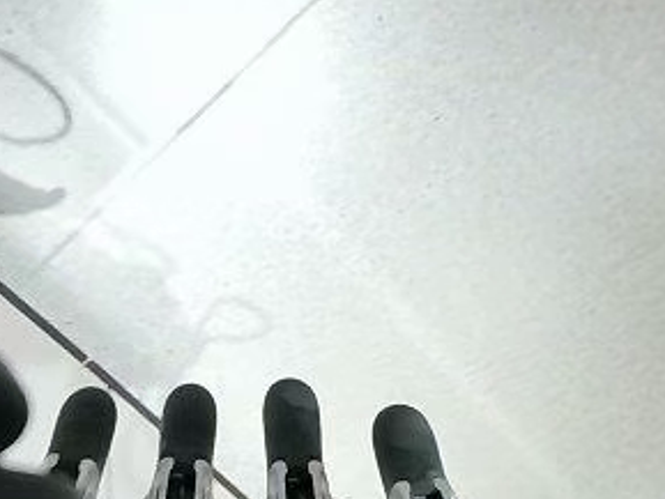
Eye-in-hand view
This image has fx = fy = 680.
1. Of the two, the spot at (360, 380) and the spot at (37, 125), which one is farther back? Tell me briefly.
The spot at (360, 380), I'd say.
2. So how far away from us is the spot at (479, 426) in this picture? No need to be exact. Tell me briefly.
About 0.66 m.
3. What's the distance from my viewpoint to the spot at (42, 336)? No need to be exact. Tell me briefly.
0.53 m, roughly.
4. How far from the camera would you say the spot at (118, 318) is? No need to be exact. Answer in a sentence.
It's about 0.55 m away.
